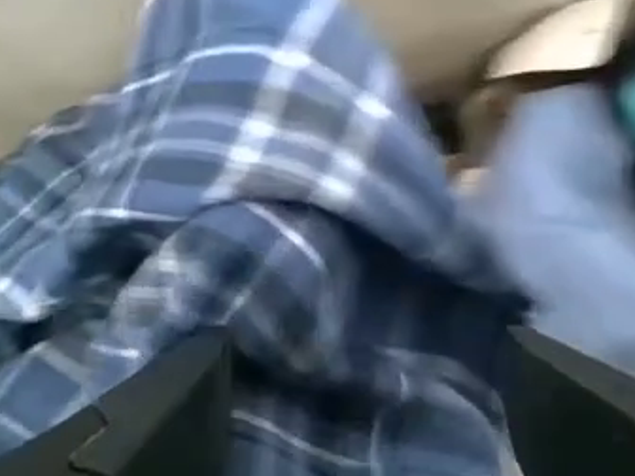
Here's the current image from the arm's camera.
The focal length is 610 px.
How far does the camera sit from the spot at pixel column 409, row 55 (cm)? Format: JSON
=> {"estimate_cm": 29.2}
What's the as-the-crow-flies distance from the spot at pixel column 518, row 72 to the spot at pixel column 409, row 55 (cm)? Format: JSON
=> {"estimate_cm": 5.3}
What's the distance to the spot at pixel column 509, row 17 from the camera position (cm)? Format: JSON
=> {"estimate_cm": 27.2}
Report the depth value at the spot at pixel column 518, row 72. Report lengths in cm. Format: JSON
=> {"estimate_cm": 26.7}
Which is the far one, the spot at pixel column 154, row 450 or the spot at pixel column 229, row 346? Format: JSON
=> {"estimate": "spot at pixel column 229, row 346"}
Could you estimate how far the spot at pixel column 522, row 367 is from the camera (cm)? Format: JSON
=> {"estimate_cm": 9.5}
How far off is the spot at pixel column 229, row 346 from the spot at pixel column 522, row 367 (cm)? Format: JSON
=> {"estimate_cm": 4.8}
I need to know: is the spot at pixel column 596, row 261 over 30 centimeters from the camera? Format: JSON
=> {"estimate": false}
